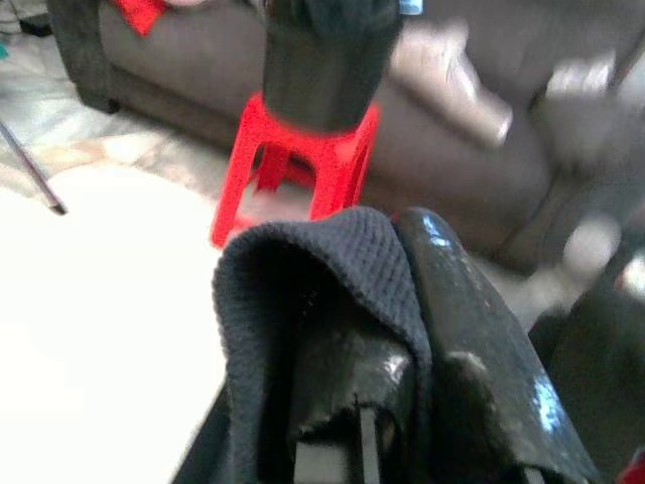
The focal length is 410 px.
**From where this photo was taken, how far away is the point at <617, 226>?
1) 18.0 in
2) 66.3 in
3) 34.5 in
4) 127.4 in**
3) 34.5 in

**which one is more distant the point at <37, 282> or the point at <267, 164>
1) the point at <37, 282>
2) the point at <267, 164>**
2) the point at <267, 164>

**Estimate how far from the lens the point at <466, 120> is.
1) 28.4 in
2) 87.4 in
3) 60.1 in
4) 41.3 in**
4) 41.3 in

